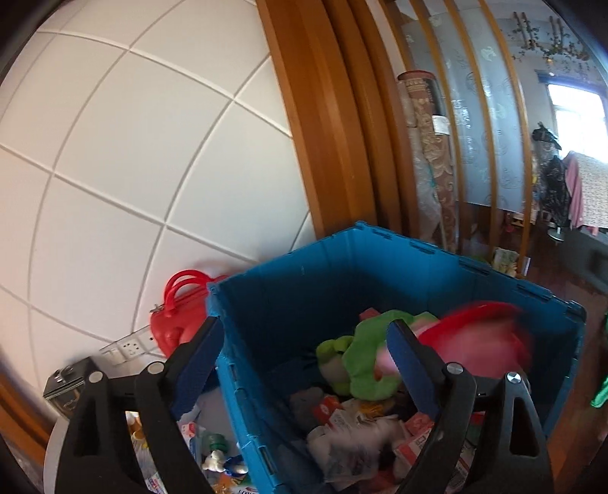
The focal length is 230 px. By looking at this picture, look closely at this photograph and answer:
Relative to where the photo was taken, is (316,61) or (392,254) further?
(316,61)

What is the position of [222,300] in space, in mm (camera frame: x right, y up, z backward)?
(-162, -87, -444)

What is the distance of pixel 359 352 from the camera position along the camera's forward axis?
1.359 feet

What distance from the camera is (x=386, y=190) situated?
77.3 centimetres

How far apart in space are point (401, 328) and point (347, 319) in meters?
0.556

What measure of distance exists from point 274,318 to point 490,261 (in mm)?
1244

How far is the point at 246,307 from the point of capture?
1.690ft

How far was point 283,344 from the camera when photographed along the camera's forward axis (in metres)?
0.571

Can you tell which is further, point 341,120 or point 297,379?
point 341,120

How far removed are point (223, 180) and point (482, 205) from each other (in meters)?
1.315

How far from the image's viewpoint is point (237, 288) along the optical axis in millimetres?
499

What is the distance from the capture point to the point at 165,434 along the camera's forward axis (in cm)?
4.1

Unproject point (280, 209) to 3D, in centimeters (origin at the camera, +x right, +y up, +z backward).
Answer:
(-7.3, 15.2, -74.6)

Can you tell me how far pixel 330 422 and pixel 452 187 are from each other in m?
1.112

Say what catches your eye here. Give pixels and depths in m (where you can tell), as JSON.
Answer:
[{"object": "red-rimmed pink round dish", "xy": [483, 342]}, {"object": "blue plastic crate", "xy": [304, 288], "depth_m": 0.565}, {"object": "wall socket", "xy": [125, 349], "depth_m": 0.545}, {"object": "red plastic case", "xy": [179, 323], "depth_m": 0.509}, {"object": "white tiled wall", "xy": [152, 152], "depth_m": 0.493}, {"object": "green plush toy", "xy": [361, 361], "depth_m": 0.400}]

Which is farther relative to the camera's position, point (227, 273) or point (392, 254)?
point (227, 273)

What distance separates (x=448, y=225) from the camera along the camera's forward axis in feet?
3.274

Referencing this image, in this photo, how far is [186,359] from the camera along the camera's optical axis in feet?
0.250
